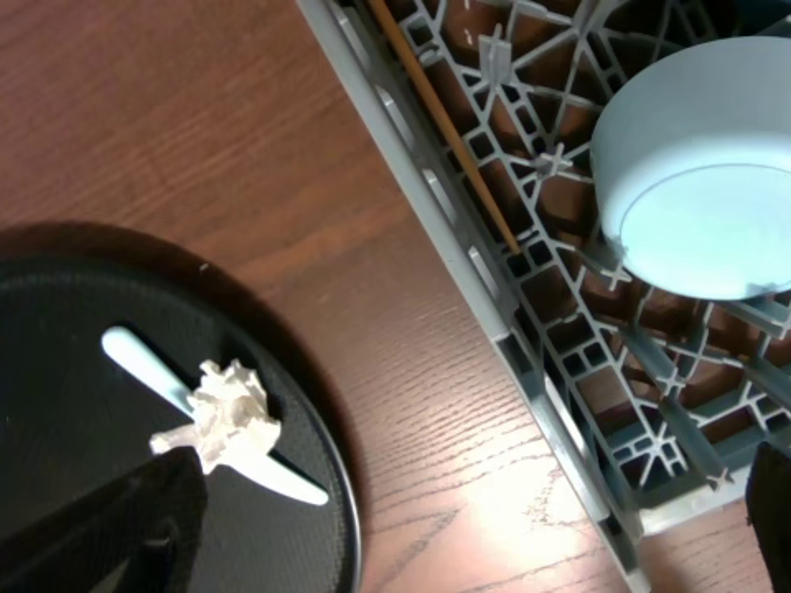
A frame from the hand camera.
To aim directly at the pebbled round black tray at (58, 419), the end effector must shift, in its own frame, down.
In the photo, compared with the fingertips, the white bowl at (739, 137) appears higher.
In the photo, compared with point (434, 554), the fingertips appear higher.
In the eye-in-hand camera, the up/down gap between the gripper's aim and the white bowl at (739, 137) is 4.4 cm up.
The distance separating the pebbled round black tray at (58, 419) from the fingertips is 38.2 cm.
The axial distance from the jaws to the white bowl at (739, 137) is 11.8 cm.
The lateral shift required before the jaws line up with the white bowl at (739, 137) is 9.0 cm right.
